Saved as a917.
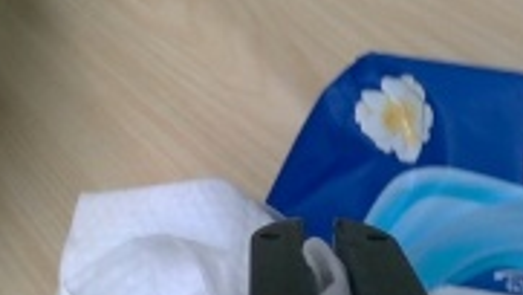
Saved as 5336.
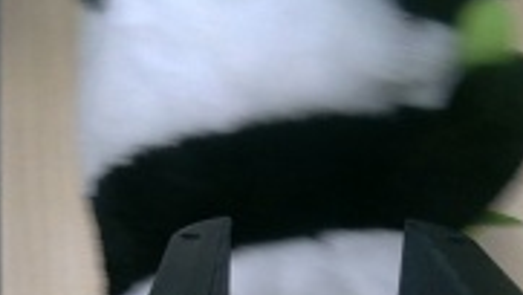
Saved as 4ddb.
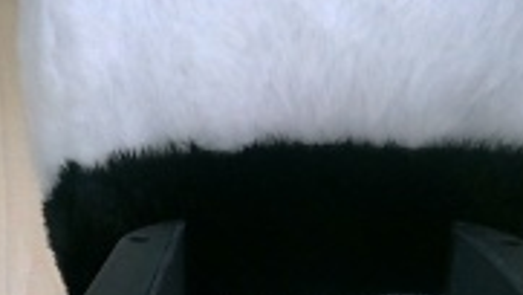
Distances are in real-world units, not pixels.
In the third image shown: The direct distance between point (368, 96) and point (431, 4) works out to 0.016m.
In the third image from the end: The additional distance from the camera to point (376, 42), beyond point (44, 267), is 0.034m.
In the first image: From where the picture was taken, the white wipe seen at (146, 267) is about 0.125m away.
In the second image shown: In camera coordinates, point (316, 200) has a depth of 0.161m.
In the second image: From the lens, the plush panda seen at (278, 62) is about 0.164m away.
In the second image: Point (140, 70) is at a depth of 0.174m.
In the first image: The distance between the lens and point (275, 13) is 0.263m.
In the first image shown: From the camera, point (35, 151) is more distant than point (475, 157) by 0.083m.
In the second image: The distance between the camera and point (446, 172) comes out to 0.165m.
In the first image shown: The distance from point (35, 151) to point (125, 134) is 0.035m.
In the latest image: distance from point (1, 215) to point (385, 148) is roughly 0.180m
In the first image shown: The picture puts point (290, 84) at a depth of 0.244m.
